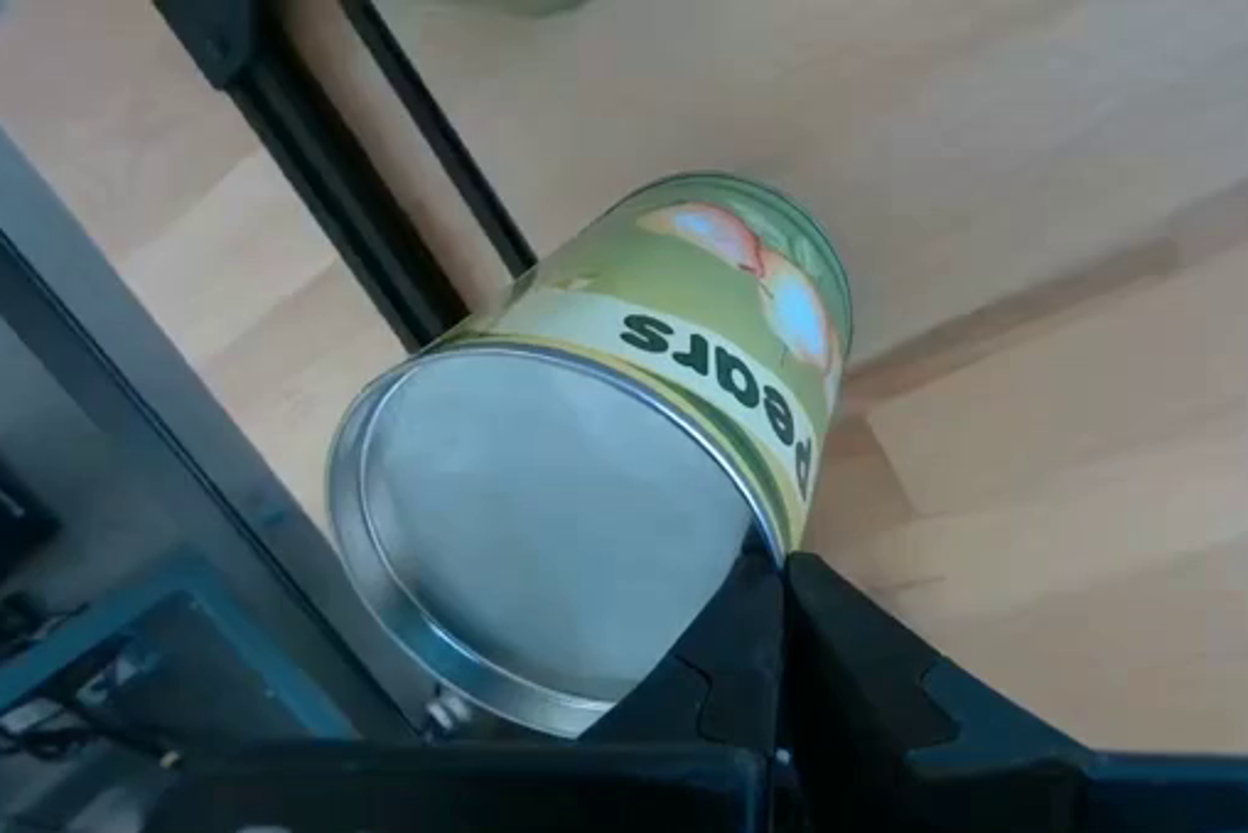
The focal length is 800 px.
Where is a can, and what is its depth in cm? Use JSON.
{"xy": [573, 453], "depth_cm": 11.7}
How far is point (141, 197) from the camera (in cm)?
31.2
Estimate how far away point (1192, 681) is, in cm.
30.0
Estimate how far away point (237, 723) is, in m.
1.69
